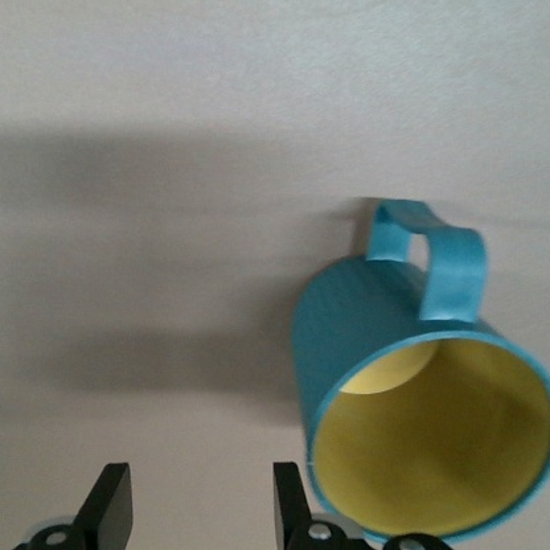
Measured along the approach axis, the fingertips are short of the cup near x=425, y=403 by 2.4in.
From the hand's current position, the cup near x=425, y=403 is to the right.
